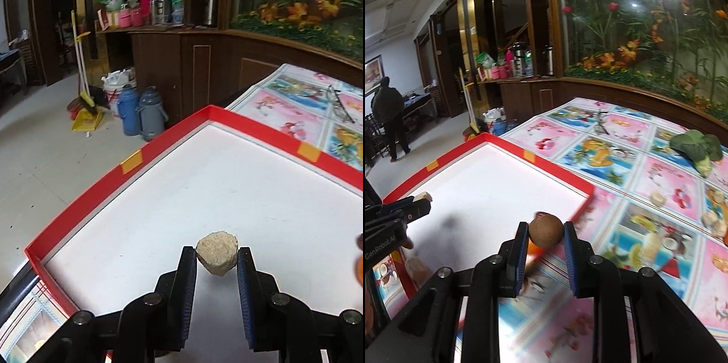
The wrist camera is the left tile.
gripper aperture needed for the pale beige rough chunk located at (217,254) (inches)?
0.9 in.
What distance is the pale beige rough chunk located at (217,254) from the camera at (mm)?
115 mm.
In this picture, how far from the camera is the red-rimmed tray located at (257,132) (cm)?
26.5 cm.
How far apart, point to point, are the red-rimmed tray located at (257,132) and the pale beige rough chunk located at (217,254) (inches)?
7.3 in.
